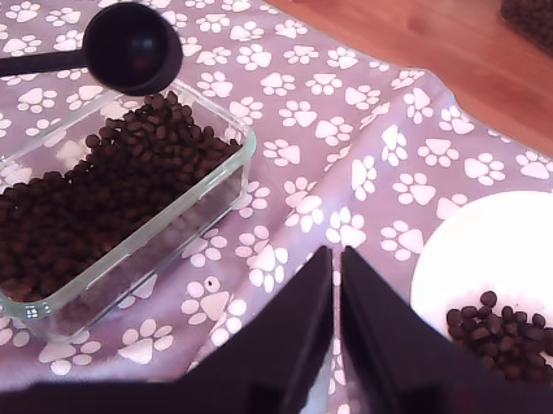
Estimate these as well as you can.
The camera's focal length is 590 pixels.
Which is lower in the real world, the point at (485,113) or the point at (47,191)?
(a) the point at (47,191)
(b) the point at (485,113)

b

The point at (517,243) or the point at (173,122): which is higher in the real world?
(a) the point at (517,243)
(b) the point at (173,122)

a

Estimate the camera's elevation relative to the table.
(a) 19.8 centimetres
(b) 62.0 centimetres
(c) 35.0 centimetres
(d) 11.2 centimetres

c

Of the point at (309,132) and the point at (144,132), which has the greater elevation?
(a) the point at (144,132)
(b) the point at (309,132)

a

